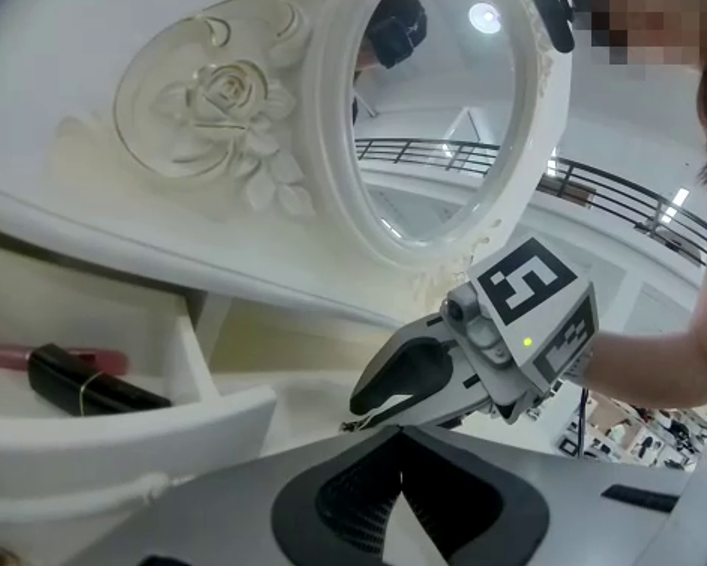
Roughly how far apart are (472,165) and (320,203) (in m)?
4.150

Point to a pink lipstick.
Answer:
[20, 356]

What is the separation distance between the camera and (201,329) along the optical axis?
13.4 cm

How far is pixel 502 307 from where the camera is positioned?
0.122 meters

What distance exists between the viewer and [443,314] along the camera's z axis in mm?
180

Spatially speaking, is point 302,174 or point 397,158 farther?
point 397,158

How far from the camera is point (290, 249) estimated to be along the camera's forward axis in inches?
10.12

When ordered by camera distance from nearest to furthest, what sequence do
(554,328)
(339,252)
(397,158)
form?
1. (554,328)
2. (339,252)
3. (397,158)

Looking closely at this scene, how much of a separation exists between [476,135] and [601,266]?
10.579ft

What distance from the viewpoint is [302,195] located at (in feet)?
0.785

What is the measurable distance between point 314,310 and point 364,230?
164 mm

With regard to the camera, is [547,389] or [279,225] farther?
[279,225]

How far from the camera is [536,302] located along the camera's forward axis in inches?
4.07

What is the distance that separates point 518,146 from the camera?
0.438m

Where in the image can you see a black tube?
(95,383)

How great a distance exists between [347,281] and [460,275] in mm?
324

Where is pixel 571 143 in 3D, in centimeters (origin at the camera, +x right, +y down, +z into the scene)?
(332.4, -246.2, 242.5)

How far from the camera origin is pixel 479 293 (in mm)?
143

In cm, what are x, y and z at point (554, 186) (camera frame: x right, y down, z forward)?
(250.7, -136.9, 218.8)

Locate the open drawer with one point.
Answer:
(95,437)
